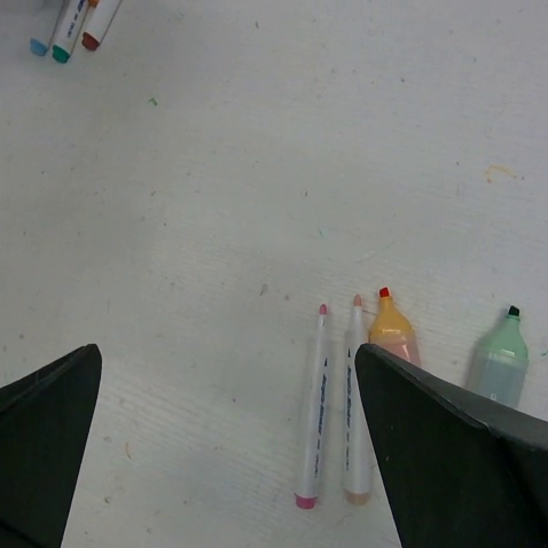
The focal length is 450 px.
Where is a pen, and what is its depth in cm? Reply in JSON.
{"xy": [315, 389], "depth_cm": 25.8}
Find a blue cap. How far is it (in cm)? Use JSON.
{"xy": [37, 46], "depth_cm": 34.3}
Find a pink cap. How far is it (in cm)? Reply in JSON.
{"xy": [305, 503], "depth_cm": 24.4}
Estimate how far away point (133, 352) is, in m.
0.288
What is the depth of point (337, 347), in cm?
25.9
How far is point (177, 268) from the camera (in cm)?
29.1
